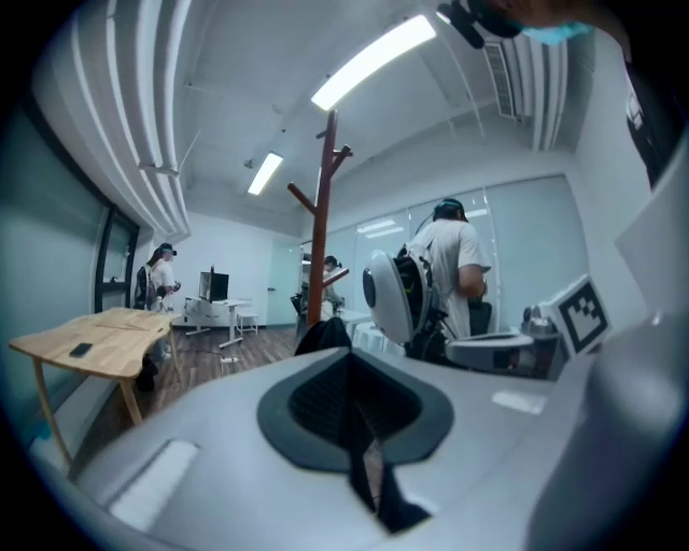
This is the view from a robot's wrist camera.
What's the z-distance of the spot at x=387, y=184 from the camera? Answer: ~276cm
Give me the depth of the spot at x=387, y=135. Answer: ~212cm
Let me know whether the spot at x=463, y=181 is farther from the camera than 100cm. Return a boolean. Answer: True
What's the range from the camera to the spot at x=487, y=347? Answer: ~13cm
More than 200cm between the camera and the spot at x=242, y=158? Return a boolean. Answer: True
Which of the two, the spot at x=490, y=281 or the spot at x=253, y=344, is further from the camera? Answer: The spot at x=253, y=344
